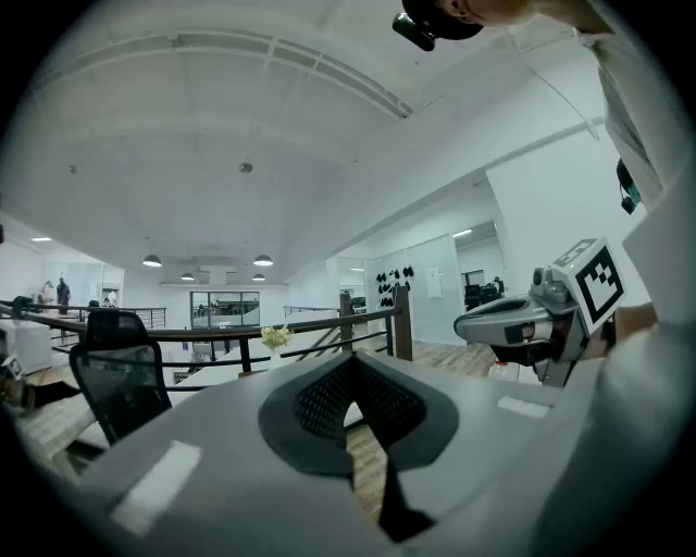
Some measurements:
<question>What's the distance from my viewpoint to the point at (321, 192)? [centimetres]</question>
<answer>313 cm</answer>
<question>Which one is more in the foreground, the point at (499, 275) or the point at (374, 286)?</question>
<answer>The point at (499, 275)</answer>
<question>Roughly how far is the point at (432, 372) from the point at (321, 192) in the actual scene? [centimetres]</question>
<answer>359 cm</answer>
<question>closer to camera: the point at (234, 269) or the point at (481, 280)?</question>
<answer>The point at (481, 280)</answer>
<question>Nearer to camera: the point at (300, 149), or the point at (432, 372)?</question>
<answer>The point at (432, 372)</answer>
